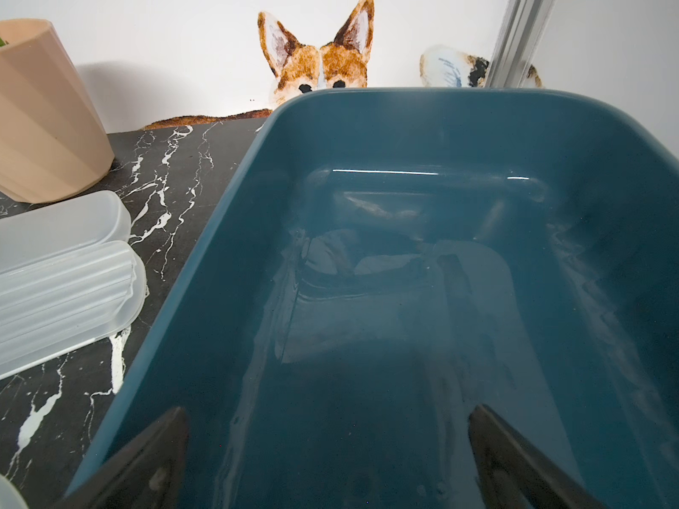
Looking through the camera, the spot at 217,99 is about 40.4 centimeters away.
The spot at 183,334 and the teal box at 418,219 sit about 18.5 centimeters from each other.
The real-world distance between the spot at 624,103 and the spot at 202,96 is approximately 48.6 centimeters.
